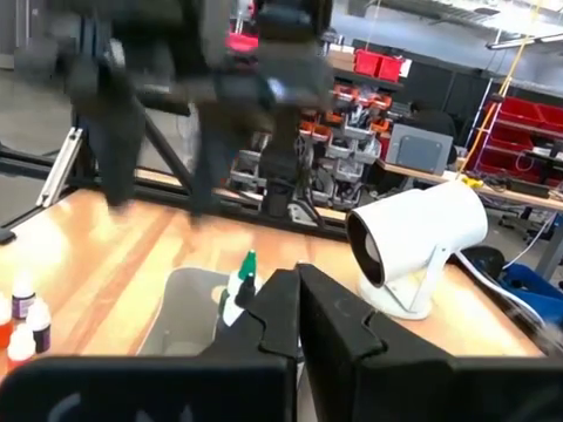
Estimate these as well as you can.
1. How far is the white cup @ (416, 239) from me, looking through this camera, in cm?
46.4 centimeters
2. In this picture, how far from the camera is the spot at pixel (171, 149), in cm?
65.5 centimeters
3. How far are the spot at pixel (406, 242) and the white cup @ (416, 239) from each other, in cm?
1.3 centimeters
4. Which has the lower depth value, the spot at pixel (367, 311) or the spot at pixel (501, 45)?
the spot at pixel (367, 311)
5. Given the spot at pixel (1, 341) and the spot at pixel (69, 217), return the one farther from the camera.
the spot at pixel (69, 217)
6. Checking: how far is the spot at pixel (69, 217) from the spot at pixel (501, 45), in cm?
513.2 centimeters
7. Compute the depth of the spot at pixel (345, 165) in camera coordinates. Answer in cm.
223.6 centimeters
